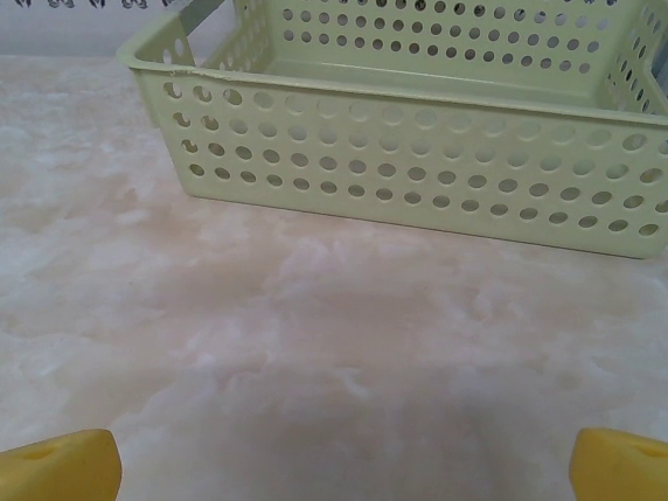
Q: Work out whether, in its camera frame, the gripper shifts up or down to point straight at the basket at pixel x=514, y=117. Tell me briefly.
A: Up from the camera's view.
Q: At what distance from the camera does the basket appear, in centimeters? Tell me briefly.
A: Estimated at 19.6 cm.
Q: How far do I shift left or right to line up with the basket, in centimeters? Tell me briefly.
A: 7.3 cm to the right, roughly.
